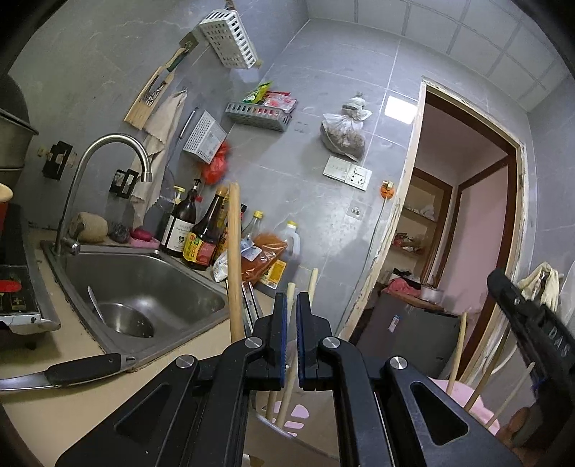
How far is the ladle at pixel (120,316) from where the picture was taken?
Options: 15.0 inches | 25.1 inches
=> 15.0 inches
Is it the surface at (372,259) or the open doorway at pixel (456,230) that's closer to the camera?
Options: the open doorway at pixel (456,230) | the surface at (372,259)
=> the surface at (372,259)
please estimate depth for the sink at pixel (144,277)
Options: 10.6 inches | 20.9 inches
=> 20.9 inches
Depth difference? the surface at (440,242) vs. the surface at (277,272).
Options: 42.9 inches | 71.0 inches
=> 42.9 inches
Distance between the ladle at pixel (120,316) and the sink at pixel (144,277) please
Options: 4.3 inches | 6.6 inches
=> 6.6 inches
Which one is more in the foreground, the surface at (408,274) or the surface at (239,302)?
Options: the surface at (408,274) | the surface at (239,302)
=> the surface at (239,302)
